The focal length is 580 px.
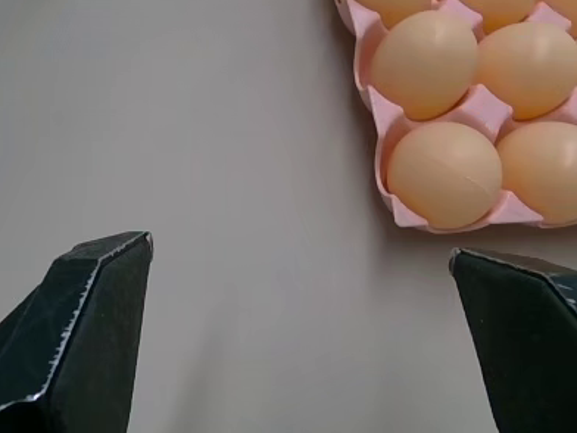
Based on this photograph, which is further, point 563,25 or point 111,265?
point 563,25

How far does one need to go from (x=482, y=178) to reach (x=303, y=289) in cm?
7.5

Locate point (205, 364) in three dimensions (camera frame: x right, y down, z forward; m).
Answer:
(-0.027, 0.048, 0.189)

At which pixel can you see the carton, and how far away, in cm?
(390,186), 22.0 cm

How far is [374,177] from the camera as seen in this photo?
24.8 cm

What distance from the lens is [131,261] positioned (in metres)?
0.087

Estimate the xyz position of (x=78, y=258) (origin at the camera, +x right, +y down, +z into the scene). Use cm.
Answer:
(-2.7, 0.5, 7.5)

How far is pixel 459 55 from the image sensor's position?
23.1 cm

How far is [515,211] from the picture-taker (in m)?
0.220

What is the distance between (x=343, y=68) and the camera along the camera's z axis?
27.5 cm

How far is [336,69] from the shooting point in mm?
274

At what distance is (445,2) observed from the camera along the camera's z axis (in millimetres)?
260

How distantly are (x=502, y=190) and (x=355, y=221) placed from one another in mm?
56

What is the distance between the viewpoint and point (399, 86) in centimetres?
23.1

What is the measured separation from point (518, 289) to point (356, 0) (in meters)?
0.198

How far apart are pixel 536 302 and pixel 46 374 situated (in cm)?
6.1

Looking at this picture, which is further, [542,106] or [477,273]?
[542,106]

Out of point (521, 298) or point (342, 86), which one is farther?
point (342, 86)
